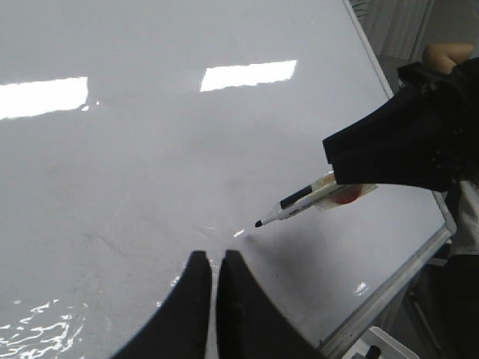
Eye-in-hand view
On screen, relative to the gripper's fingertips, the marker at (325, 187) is higher.
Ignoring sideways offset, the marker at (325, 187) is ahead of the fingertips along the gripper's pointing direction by 18.0 cm.
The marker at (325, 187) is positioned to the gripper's right.
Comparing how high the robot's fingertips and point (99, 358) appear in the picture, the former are higher.
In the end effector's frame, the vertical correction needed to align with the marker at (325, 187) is 5.0 cm down.
